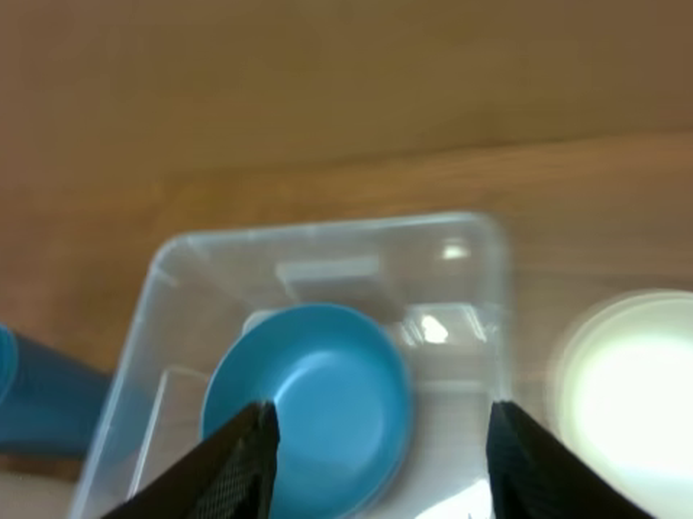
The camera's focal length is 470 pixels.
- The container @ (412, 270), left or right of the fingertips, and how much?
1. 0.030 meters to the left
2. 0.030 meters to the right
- 2.
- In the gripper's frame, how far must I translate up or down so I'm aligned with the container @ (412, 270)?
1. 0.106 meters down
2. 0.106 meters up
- 1.
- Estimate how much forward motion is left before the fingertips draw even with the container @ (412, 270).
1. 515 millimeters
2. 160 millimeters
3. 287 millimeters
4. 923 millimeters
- 3.
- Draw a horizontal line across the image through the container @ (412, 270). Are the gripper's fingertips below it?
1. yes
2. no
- 1.
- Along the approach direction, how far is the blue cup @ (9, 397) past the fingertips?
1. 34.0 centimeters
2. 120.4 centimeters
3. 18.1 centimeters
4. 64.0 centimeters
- 3.
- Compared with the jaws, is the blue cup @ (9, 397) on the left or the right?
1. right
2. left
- 2.
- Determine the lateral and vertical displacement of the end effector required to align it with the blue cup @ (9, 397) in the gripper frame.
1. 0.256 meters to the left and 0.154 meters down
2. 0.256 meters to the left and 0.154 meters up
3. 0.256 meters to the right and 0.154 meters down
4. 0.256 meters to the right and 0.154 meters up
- 1.
